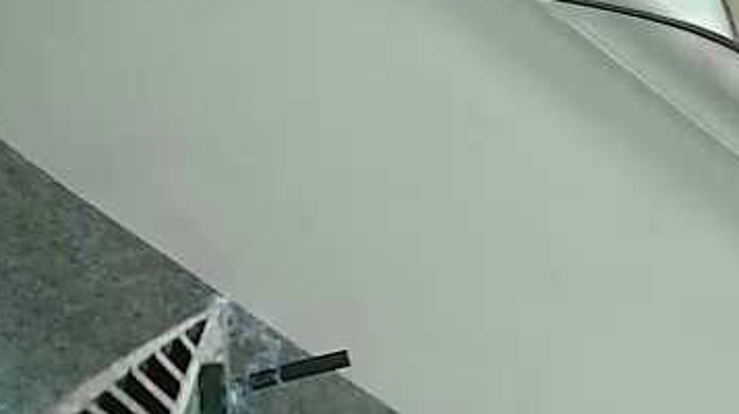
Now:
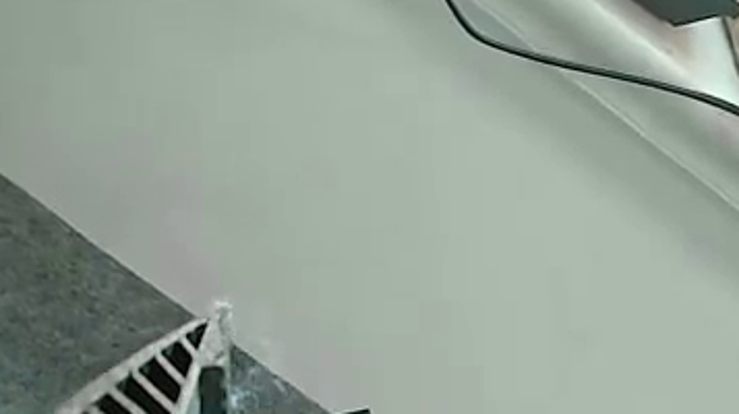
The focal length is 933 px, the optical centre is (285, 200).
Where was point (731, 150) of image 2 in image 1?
[714, 80]
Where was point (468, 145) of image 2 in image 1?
[449, 83]
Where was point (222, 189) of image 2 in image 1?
[201, 135]
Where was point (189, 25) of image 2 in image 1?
out of view
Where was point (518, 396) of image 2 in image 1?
[503, 337]
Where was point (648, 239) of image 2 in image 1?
[632, 174]
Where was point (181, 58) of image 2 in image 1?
[154, 0]
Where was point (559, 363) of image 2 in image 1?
[544, 303]
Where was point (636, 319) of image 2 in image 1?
[620, 257]
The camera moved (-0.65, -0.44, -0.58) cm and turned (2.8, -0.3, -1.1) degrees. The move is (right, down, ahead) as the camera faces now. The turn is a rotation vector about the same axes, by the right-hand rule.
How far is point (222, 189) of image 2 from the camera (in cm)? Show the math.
In image 1: (201, 135)
Lens distortion: small
Corrected for the turn = (201, 135) rotated by (-2.8, 0.3, 1.1) degrees = (207, 179)
Parallax in x = 207 - 222 = -15 px
Pixels from centre = 207 - 285 = -78 px
Depth = (focal length * move right - pixels from centre * move ahead) / parallax = (933 * (-0.65) - (-78) * (-0.58)) / (-15) = (-606.45 - 45.24) / (-15) = -651.69 / (-15) = 43.4 cm
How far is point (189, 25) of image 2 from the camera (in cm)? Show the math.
In image 1: out of view, so can't triangulate
Estimated depth: about 38.5 cm
